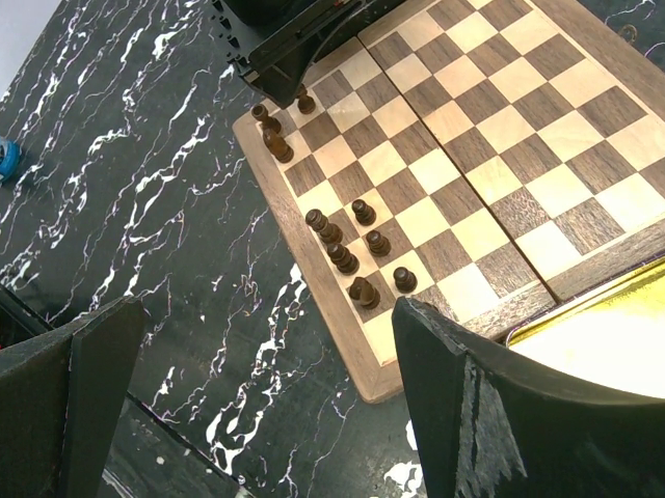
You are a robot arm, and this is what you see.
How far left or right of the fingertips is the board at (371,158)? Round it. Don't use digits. Right by three inches
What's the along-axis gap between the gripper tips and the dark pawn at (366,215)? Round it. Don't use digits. Six inches
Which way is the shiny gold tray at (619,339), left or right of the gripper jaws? Right
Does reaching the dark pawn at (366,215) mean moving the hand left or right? Right
